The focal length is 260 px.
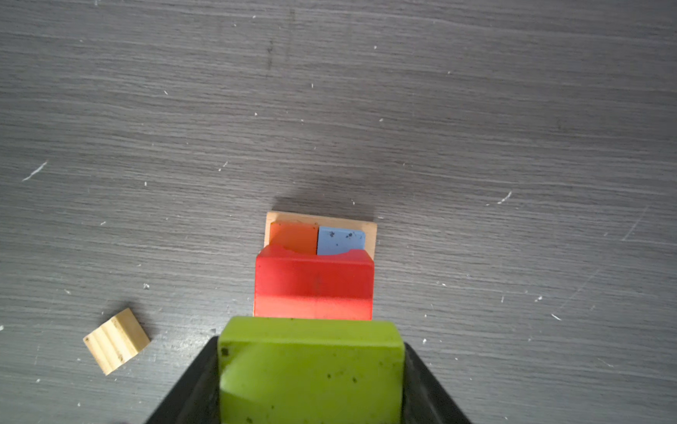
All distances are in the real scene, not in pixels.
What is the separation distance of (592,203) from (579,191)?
0.040 feet

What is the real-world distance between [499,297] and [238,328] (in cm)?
18.4

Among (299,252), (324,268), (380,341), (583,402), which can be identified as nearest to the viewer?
(380,341)

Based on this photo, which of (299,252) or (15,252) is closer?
(299,252)

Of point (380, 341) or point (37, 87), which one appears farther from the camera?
point (37, 87)

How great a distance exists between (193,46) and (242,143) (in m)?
0.072

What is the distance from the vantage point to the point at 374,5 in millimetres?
175

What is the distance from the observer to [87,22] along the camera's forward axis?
0.558ft

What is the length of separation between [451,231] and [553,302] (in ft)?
0.283

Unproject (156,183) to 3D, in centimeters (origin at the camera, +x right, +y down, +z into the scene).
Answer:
(-13.4, -1.9, 18.0)

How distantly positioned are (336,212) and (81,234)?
0.628 feet

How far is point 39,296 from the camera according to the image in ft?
0.607

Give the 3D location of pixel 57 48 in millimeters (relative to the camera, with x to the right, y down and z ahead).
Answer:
(-203, -111, 171)

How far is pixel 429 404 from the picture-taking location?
0.069 meters

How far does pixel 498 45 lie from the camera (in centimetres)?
18.0

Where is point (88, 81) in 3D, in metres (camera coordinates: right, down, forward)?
(-0.181, -0.088, 0.173)

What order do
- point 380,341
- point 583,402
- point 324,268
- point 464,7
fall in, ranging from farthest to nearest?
point 583,402 > point 464,7 > point 324,268 > point 380,341

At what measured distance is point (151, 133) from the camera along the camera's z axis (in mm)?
178

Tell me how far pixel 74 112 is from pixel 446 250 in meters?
0.285

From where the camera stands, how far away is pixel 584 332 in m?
0.196

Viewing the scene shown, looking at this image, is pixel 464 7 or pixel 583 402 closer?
pixel 464 7

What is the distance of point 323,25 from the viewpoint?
175 mm

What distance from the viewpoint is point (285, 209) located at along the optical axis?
0.605 ft
